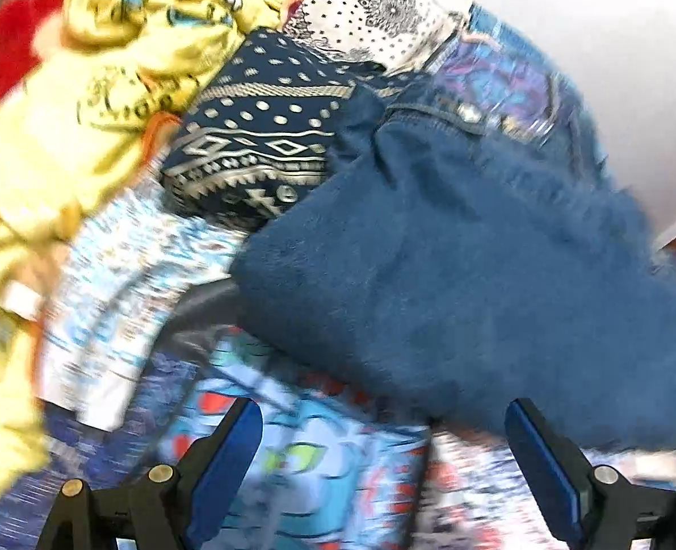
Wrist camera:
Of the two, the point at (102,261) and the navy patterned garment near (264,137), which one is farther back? The navy patterned garment near (264,137).
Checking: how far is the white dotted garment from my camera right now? About 39.7 centimeters.
